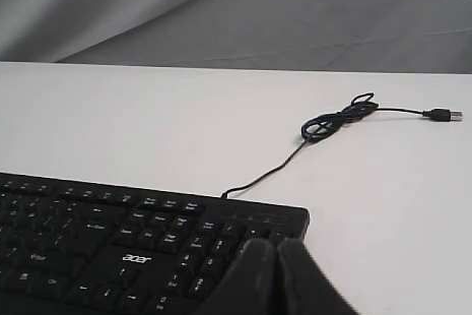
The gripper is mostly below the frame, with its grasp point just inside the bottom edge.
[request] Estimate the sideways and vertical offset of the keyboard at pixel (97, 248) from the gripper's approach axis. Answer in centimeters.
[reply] It's 12.8 cm to the left and 12.0 cm down in the gripper's frame.
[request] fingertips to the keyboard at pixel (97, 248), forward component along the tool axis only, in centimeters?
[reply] 23.4 cm along the approach axis.
